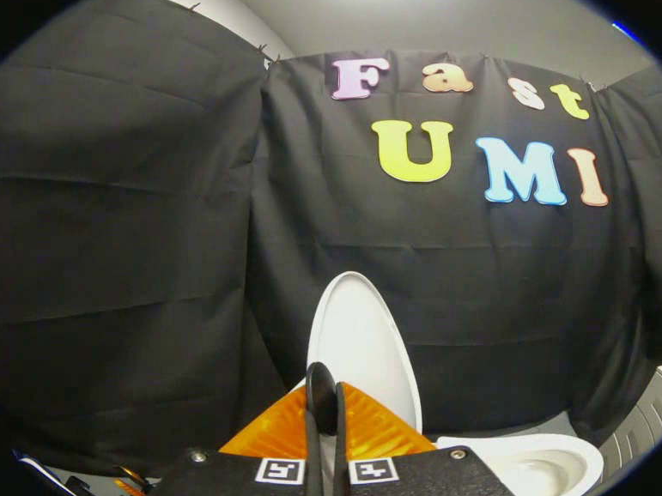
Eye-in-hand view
| distance to the spot at [254, 94] minus distance to the spot at [496, 409] | 0.20 metres |
| deeper object, the spot at [201, 420] vs the spot at [100, 300] | The spot at [201, 420] |
| depth at the spot at [210, 99] | 0.82 metres |
| distance from camera to the spot at [311, 66] | 1.05 metres |
| the spot at [286, 186] z distance from camera | 1.01 metres |
| distance from the spot at [311, 66] to the spot at [100, 300] | 1.33 metres |
